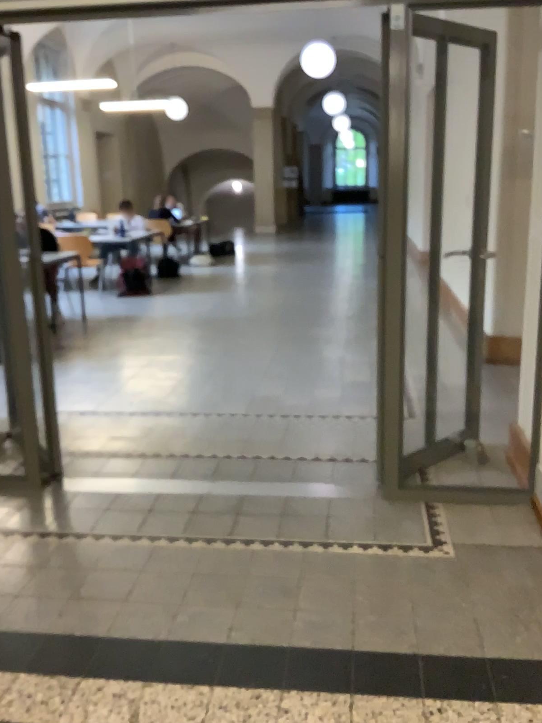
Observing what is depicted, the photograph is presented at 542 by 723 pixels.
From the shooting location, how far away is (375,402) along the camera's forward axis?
3381 millimetres

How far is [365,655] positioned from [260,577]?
0.58 meters

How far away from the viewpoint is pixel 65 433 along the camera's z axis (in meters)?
4.25

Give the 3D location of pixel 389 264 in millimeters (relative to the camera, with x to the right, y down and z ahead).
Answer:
(520, -426, 3162)

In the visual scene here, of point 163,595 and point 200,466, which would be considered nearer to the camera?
point 163,595

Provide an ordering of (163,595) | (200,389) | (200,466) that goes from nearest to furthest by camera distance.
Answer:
(163,595), (200,466), (200,389)

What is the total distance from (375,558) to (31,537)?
1434 millimetres

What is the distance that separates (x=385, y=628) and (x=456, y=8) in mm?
2367

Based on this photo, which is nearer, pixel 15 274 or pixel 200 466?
pixel 15 274

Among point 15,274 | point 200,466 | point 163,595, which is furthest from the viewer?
point 200,466

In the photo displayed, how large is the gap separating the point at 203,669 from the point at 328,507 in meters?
1.21

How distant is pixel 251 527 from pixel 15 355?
55.2 inches

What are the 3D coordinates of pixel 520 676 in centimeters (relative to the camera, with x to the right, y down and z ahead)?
(74, 93, 216)

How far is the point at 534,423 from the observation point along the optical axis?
326 cm

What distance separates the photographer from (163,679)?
2182 mm

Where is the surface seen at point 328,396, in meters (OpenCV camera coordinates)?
(0.38, 0.23, 4.81)

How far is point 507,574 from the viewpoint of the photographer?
2.70m

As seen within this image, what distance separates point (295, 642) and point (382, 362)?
1.37m

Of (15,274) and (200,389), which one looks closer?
(15,274)

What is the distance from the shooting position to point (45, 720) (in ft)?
6.70

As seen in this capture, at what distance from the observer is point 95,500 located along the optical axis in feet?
11.2

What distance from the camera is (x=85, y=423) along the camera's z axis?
4415 mm

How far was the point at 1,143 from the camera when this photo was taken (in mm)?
3194
